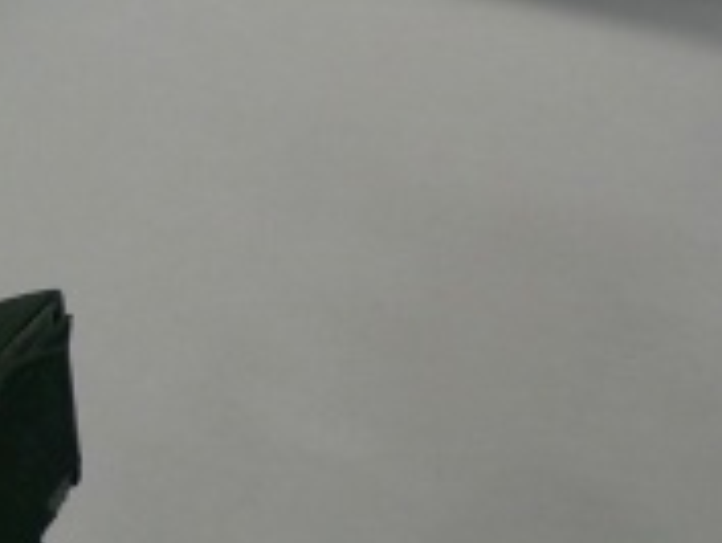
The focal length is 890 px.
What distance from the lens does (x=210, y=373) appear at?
0.179 metres

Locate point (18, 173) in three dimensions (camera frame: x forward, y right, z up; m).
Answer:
(0.224, -0.086, 0.025)

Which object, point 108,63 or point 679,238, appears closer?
point 679,238

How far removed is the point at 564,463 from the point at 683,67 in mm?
112

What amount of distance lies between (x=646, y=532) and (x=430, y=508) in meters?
0.037

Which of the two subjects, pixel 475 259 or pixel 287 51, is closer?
pixel 475 259

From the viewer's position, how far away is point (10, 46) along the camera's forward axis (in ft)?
0.849

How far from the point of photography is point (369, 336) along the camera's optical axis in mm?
181

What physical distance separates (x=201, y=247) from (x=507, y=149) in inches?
2.93

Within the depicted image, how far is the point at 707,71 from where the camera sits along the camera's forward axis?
21.7 centimetres

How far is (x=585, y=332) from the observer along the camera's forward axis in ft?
0.576

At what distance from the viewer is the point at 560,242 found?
190 mm

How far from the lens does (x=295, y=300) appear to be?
18.9 centimetres

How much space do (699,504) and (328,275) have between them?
8.6cm

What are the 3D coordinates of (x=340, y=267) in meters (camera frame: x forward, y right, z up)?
(0.192, -0.004, 0.001)

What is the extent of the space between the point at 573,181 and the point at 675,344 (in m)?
0.047

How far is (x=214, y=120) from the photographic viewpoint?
0.227 metres

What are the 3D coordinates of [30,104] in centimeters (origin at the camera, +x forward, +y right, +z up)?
(24.1, -9.0, 4.5)

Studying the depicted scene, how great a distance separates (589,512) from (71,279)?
12.1 cm

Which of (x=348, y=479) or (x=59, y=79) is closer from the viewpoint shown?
(x=348, y=479)

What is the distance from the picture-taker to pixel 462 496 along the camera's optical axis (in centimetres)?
15.8
